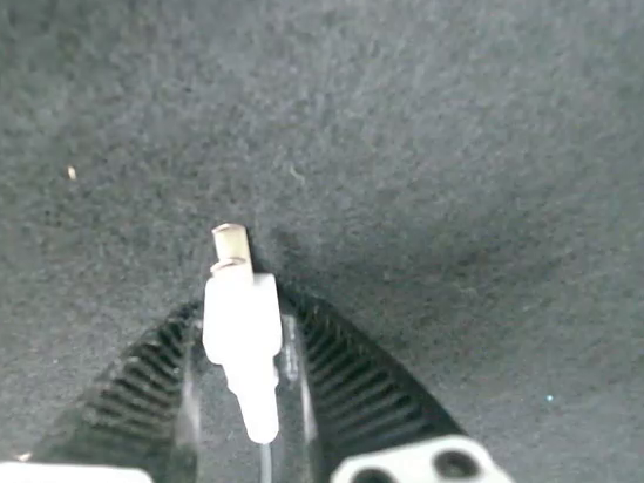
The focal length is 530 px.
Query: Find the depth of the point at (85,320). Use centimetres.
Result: 14.3
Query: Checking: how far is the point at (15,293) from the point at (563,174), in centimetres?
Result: 13.8
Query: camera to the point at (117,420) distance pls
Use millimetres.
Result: 92
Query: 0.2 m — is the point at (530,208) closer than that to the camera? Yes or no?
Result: Yes
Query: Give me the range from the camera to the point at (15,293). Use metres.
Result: 0.137
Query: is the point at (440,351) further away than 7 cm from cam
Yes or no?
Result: Yes
